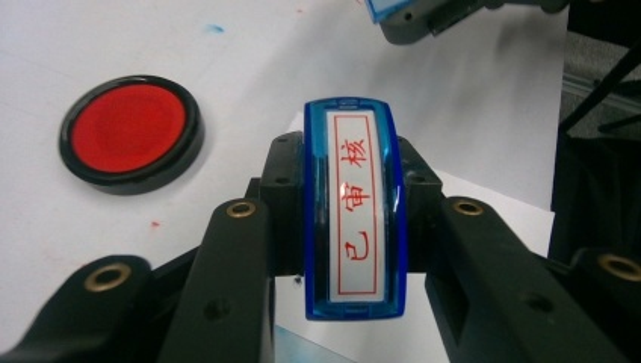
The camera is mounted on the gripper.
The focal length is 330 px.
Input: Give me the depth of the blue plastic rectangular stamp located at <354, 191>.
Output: around 0.082 meters
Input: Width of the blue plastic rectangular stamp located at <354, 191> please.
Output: around 0.024 meters
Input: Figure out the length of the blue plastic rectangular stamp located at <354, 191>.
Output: around 0.060 meters
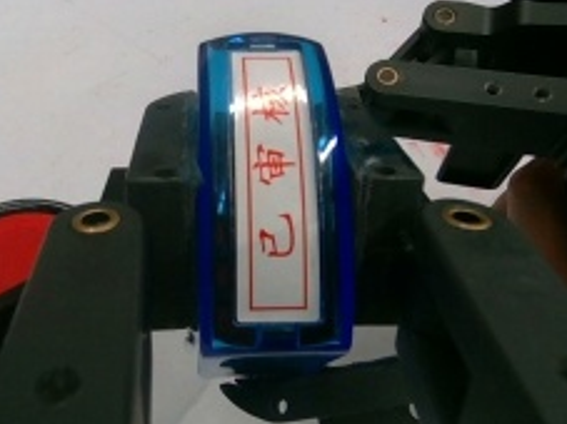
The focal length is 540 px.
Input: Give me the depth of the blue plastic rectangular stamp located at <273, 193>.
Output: around 0.088 meters
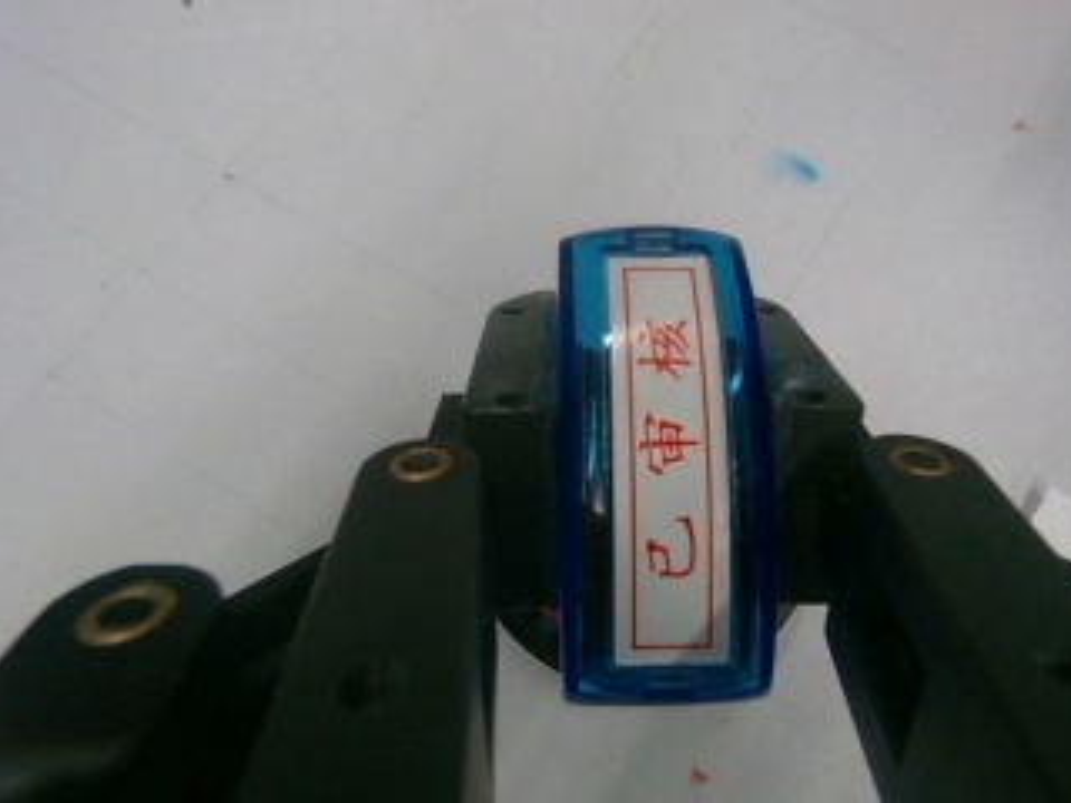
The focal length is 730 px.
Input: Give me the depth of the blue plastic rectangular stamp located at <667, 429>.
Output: around 0.088 meters
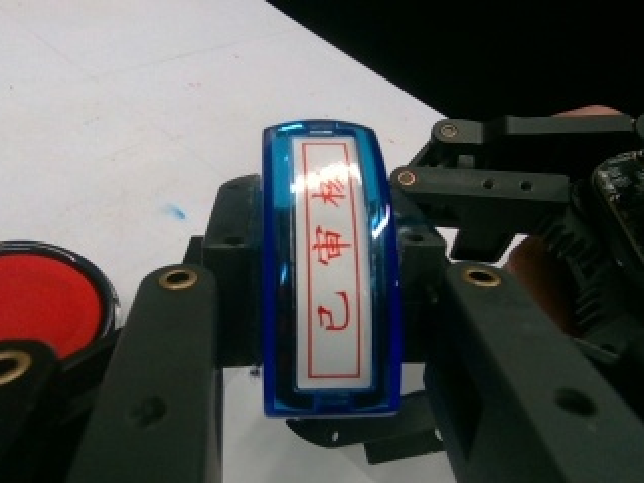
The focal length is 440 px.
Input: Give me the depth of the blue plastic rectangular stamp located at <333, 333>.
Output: around 0.079 meters
